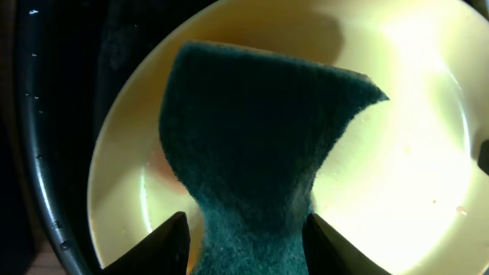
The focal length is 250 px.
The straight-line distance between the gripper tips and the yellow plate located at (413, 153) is 9.0 cm.
